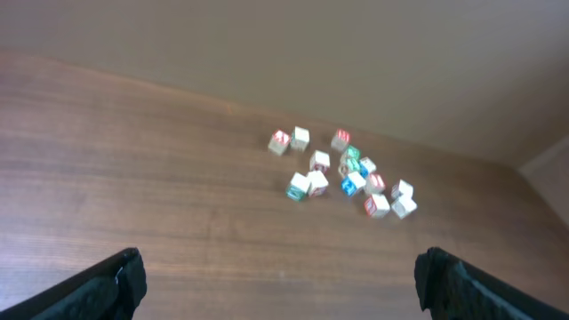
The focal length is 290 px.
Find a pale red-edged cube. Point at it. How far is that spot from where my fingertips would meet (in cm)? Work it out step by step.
Where the fingertips would meet: at (281, 262), depth ≈ 9.5 cm
Pale red-edged cube: at (279, 142), depth ≈ 54.6 cm
Forward = object depth - fingertip depth = 54.6 - 9.5 = 45.1 cm
Right of the fingertips ≈ -0.9 cm
Down from the fingertips ≈ -6.7 cm
Distance = sqrt(forward^2 + right^2 + down^2) = sqrt(45.1^2 + (-0.9)^2 + (-6.7)^2) = 45.6 cm
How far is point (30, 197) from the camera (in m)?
0.348
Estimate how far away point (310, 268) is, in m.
0.417
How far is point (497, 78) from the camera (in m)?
0.660
